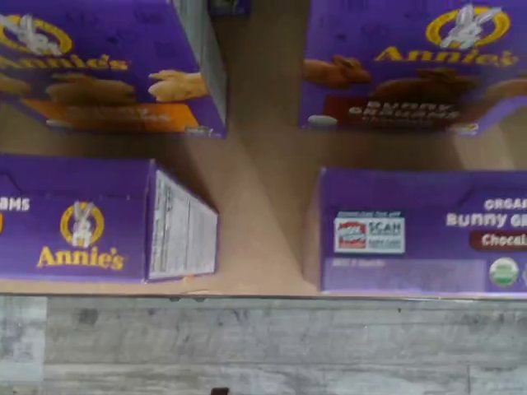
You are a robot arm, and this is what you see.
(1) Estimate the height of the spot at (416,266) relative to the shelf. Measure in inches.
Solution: Its height is 8.0 inches.
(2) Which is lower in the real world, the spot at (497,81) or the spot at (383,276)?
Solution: The spot at (497,81) is lower.
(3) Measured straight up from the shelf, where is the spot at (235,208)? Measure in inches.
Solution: It's 0.0 inches up.
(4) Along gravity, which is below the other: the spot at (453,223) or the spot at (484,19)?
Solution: It's the spot at (484,19).
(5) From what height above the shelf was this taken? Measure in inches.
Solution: It's 15.0 inches up.
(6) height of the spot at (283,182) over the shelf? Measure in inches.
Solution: It's 0.0 inches up.
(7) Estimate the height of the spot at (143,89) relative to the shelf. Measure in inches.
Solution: Its height is 4.1 inches.
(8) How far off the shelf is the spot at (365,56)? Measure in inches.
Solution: Its height is 5.3 inches.
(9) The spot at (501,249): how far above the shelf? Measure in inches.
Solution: Its height is 8.0 inches.
